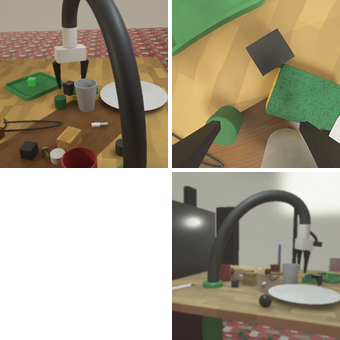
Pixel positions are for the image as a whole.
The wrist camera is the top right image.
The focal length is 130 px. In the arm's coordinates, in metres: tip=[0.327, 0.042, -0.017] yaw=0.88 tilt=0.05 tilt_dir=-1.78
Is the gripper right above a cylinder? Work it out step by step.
Cylinder: pixel (227, 124)
Where the gripper would land: (262, 106)
Gap right in the image ≈ -0.039 m
Gap up in the image ≈ -0.011 m
Image right, in the arm's axes = (cos(yaw), sin(yaw)) = (cos(0.88), sin(0.88)) = (0.637, 0.771)
Image up, in the arm's axes = (-sin(yaw), cos(yaw)) = (-0.771, 0.637)
Move = gap right × image right + gap up × image up = -0.039 × (0.637, 0.771) + (-0.011) × (-0.771, 0.637) = (-0.016, -0.037) m
Target = tip + move = (0.327, 0.042) + (-0.016, -0.037) = (0.311, 0.005) m
Distance to move = √((-0.016)² + (-0.037)²) = 0.040 m
Lined up (within 0.02 m)? 0.040 ≥ 0.02, so no
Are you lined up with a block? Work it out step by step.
Block: pixel (270, 52)
Where the gripper would land: (262, 106)
Gap right in the image ≈ 0.009 m
Gap up in the image ≈ 0.072 m
Image right, in the arm's axes = (cos(yaw), sin(yaw)) = (cos(0.88), sin(0.88)) = (0.637, 0.771)
Image up, in the arm's axes = (-sin(yaw), cos(yaw)) = (-0.771, 0.637)
Move = gap right × image right + gap up × image up = 0.009 × (0.637, 0.771) + 0.072 × (-0.771, 0.637) = (-0.050, 0.053) m
Target = tip + move = (0.327, 0.042) + (-0.050, 0.053) = (0.277, 0.095) m
Distance to move = √((-0.050)² + 0.053²) = 0.073 m
Lined up (within 0.02 m)? 0.073 ≥ 0.02, so no
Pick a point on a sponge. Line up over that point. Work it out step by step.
Sponge: pixel (305, 98)
Where the gripper would land: (262, 106)
Gap right in the image ≈ 0.052 m
Gap up in the image ≈ 0.021 m
Image right, in the arm's axes = (cos(yaw), sin(yaw)) = (cos(0.88), sin(0.88)) = (0.637, 0.771)
Image up, in the arm's axes = (-sin(yaw), cos(yaw)) = (-0.771, 0.637)
Move = gap right × image right + gap up × image up = 0.052 × (0.637, 0.771) + 0.021 × (-0.771, 0.637) = (0.017, 0.053) m
Target = tip + move = (0.327, 0.042) + (0.017, 0.053) = (0.344, 0.095) m
Distance to move = √(0.017² + 0.053²) = 0.056 m
Lined up already (within 0.02 m)? 0.056 ≥ 0.02, so no
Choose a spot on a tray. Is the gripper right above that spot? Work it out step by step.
Tray: pixel (201, 3)
Where the gripper would land: (262, 106)
Gap right in the image ≈ -0.098 m
Gap up in the image ≈ 0.156 m
Image right, in the arm's axes = (cos(yaw), sin(yaw)) = (cos(0.88), sin(0.88)) = (0.637, 0.771)
Image up, in the arm's axes = (-sin(yaw), cos(yaw)) = (-0.771, 0.637)
Move = gap right × image right + gap up × image up = -0.098 × (0.637, 0.771) + 0.156 × (-0.771, 0.637) = (-0.183, 0.024) m
Target = tip + move = (0.327, 0.042) + (-0.183, 0.024) = (0.144, 0.066) m
Distance to move = √((-0.183)² + 0.024²) = 0.185 m
Lined up (within 0.02 m)? 0.185 ≥ 0.02, so no
